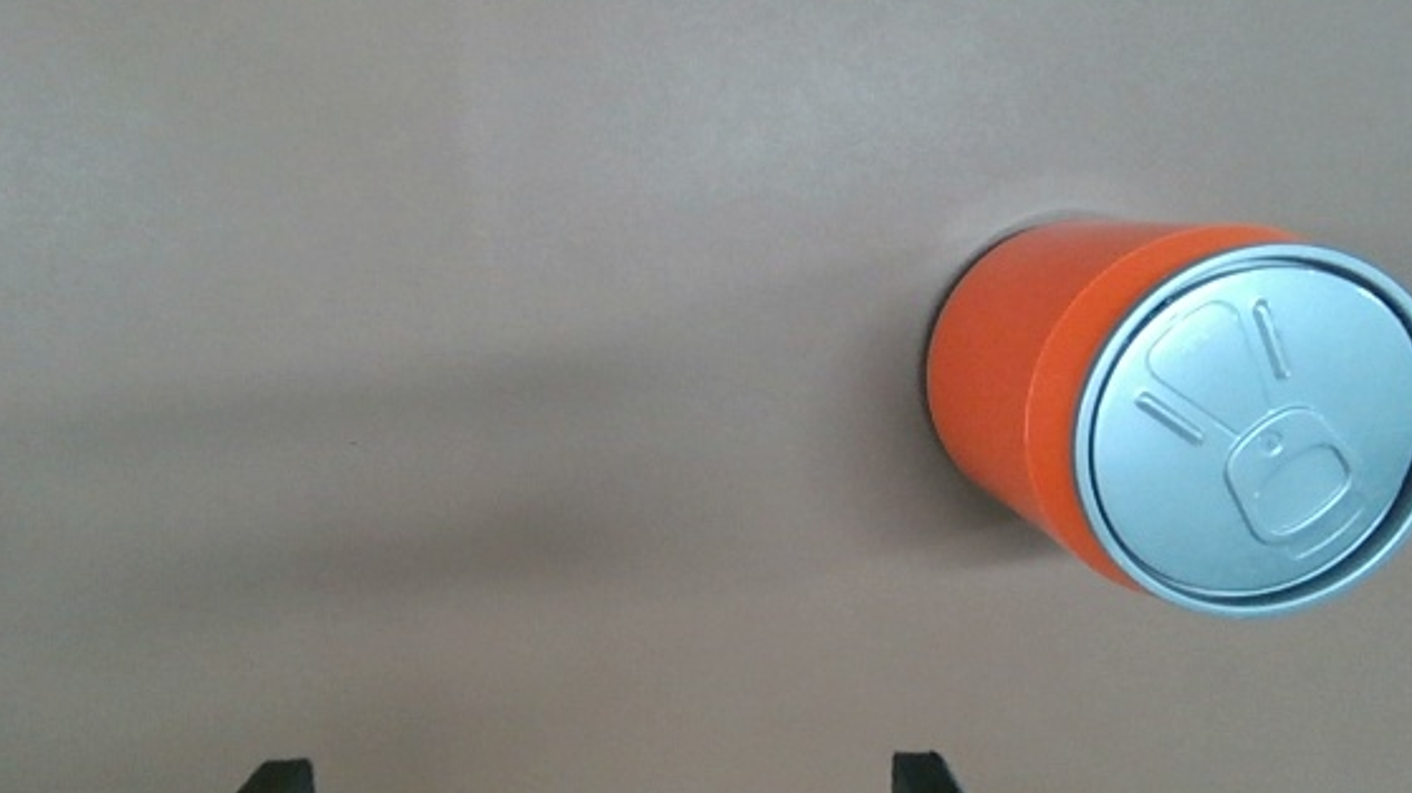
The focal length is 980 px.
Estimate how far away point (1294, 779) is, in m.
0.675
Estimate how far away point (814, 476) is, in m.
0.627
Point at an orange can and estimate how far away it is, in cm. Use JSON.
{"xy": [1206, 402], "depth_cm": 41.5}
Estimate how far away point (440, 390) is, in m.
0.613
